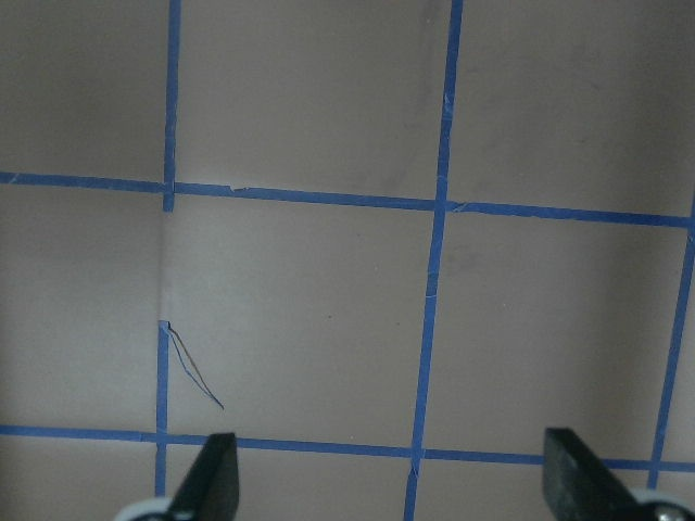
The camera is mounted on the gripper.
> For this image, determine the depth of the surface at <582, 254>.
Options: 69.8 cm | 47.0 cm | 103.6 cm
47.0 cm
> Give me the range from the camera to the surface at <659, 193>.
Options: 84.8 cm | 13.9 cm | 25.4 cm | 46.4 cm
46.4 cm
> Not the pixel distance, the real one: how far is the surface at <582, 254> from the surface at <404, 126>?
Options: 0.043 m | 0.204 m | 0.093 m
0.204 m
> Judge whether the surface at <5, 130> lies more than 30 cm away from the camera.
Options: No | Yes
Yes
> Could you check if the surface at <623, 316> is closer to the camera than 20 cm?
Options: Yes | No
No
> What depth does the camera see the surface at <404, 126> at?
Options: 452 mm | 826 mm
452 mm
